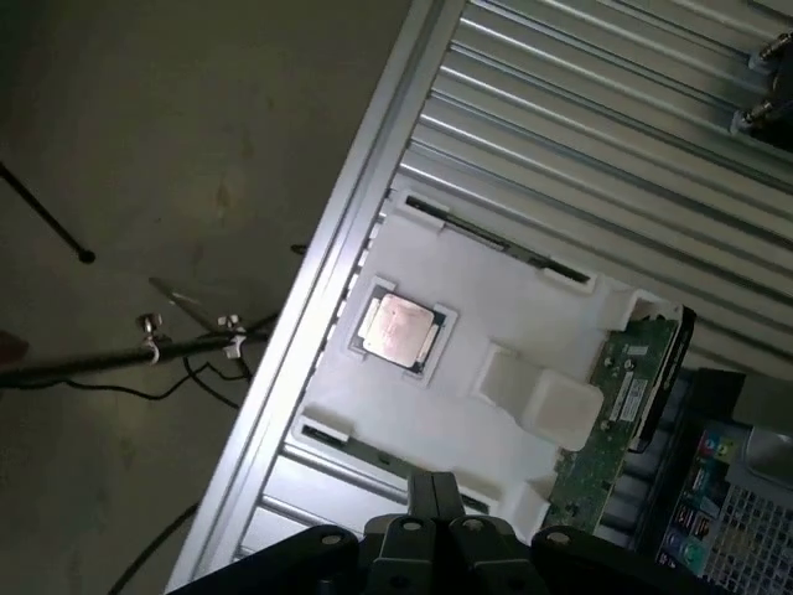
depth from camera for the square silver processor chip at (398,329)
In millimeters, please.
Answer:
331 mm
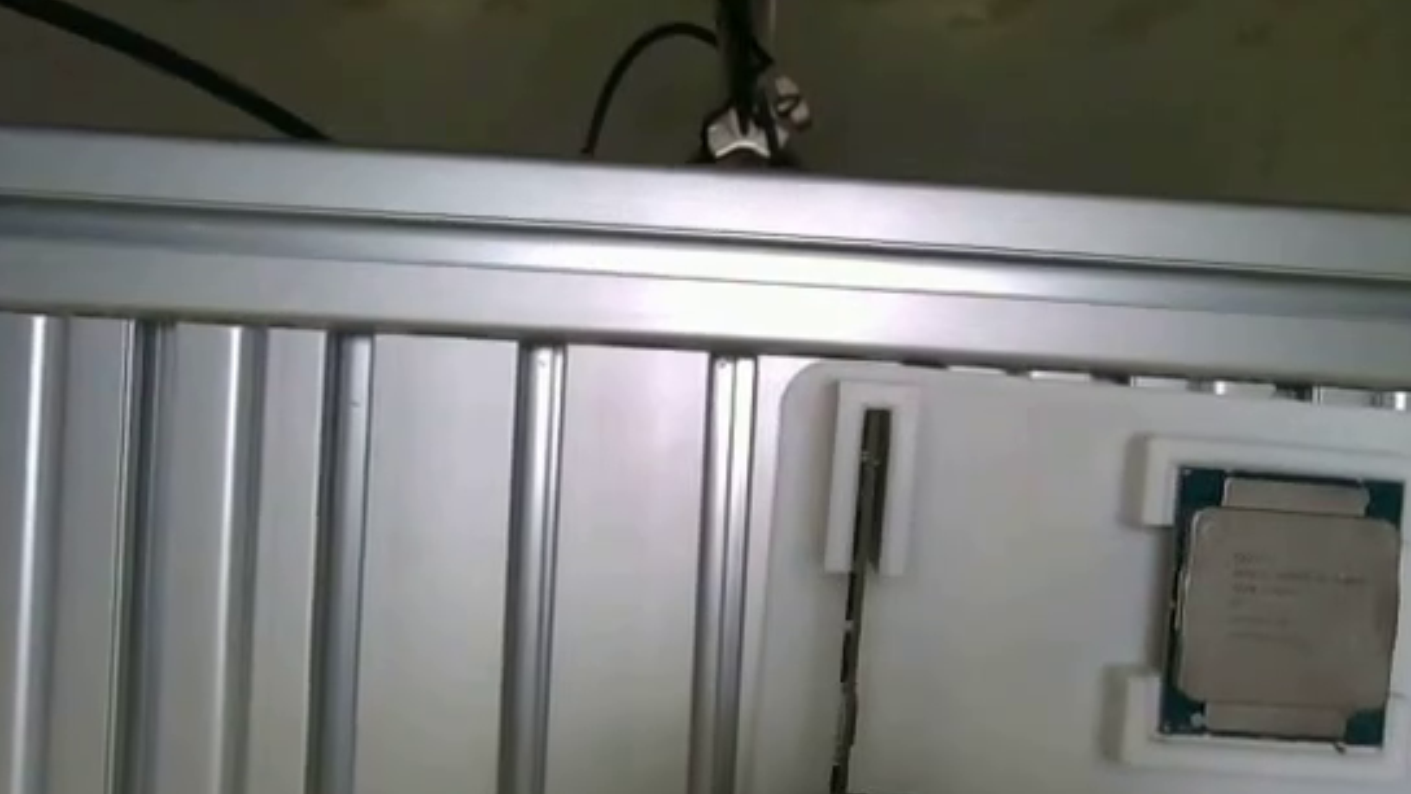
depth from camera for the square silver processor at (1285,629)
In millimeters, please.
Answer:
195 mm
